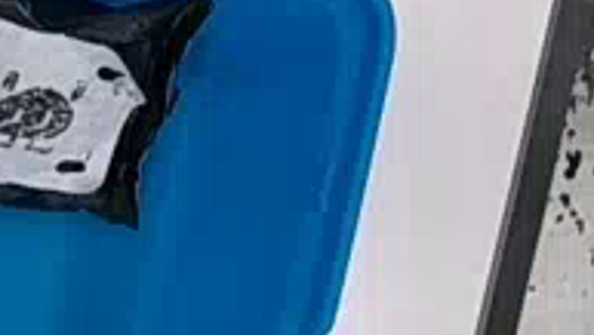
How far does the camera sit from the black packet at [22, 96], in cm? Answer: About 18.1 centimetres
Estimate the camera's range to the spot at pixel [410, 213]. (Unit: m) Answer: About 0.347 metres
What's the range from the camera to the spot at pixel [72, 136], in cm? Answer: About 19.8 centimetres
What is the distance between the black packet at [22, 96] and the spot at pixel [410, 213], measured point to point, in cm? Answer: About 21.6 centimetres
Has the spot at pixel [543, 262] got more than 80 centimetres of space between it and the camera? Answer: Yep
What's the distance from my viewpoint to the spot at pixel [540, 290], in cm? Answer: About 180.3 centimetres
